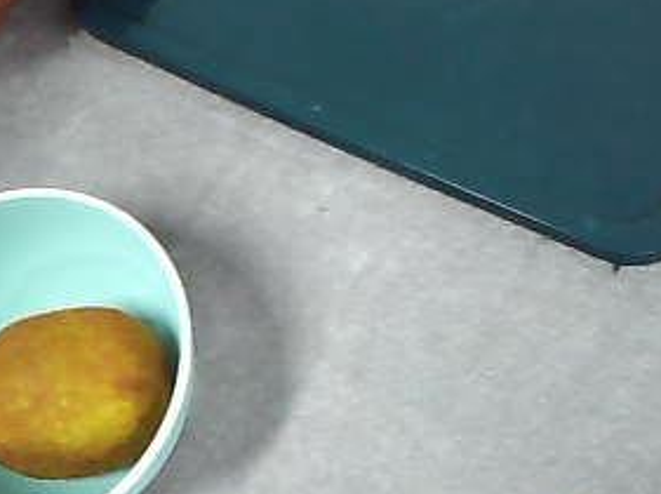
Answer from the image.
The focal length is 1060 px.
- How much greater is the camera distance to the surface at (34, 48) than to the surface at (645, 419)?
- Something like 9.1 centimetres.
- What's the camera depth reading for the surface at (408, 104)?
- Roughly 40.7 centimetres from the viewpoint.
- Camera-to-surface at (497, 36) range?
- Maybe 41.4 centimetres.
- What's the camera depth reading for the surface at (403, 123)?
- About 40.4 centimetres.
- Depth estimate for the surface at (231, 356), please.
- Around 38.1 centimetres.
- distance camera the surface at (384, 424)
- 36.3 centimetres or so.
- Quick check: how far is the surface at (497, 36) from the surface at (384, 424)?
- Approximately 15.5 centimetres.
